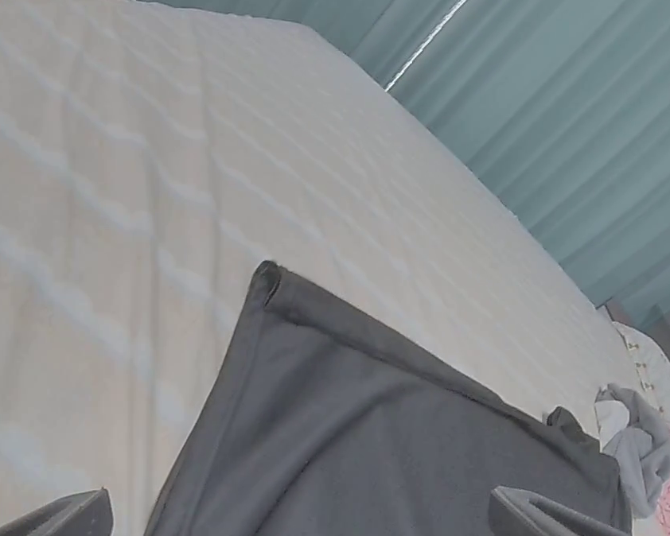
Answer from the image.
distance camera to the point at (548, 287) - 101 centimeters
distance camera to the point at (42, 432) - 15 centimeters
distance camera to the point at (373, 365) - 33 centimeters
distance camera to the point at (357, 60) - 151 centimeters
